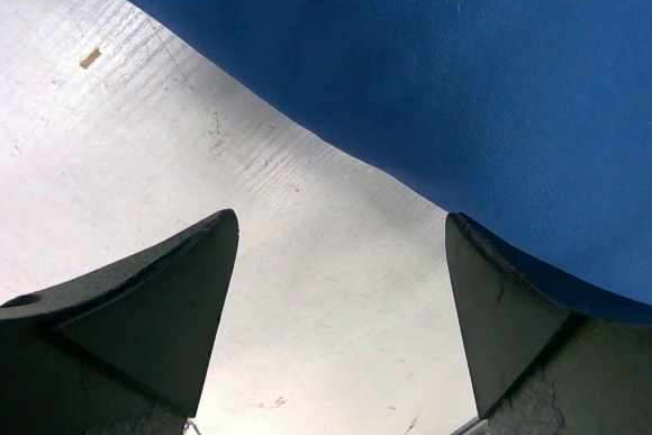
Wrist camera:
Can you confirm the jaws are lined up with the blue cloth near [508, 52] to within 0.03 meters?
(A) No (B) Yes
(A)
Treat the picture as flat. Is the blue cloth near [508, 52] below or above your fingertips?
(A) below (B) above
(B)
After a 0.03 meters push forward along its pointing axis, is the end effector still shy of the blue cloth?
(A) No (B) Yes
(B)
